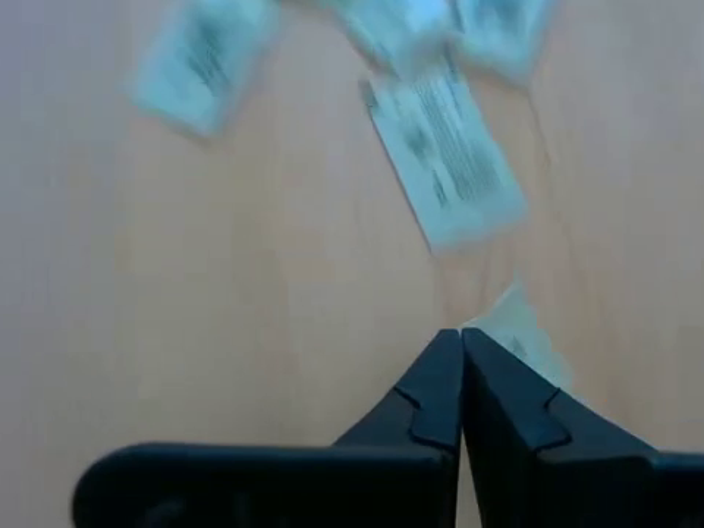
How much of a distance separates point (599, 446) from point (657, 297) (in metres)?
0.10

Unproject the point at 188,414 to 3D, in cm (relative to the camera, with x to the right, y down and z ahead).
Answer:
(-4.6, 4.3, 13.9)

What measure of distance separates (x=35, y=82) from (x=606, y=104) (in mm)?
202

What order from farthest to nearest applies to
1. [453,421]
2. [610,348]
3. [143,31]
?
[143,31] > [610,348] > [453,421]

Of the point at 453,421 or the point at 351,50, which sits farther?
the point at 351,50

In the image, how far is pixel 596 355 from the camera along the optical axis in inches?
5.20

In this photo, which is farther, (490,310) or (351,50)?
(351,50)

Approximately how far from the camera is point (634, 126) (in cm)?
15.3

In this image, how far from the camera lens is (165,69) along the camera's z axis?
178 mm

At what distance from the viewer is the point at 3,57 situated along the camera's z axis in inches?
7.30

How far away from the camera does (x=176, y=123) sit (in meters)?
0.17

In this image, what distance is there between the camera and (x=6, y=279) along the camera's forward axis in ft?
0.52

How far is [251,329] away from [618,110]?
0.465 ft

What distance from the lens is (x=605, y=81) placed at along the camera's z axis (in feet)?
0.52

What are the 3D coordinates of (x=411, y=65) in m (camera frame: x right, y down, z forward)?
(0.021, -0.071, 0.167)

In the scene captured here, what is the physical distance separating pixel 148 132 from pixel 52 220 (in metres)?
0.04

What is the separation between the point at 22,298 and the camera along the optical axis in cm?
15.5

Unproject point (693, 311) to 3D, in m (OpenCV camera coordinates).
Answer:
(0.103, 0.014, 0.133)

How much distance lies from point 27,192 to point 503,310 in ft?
0.52

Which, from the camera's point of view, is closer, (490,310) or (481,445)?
(481,445)

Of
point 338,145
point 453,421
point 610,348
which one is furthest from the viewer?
point 338,145

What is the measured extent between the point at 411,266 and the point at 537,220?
4.3 centimetres

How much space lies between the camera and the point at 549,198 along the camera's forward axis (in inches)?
5.82
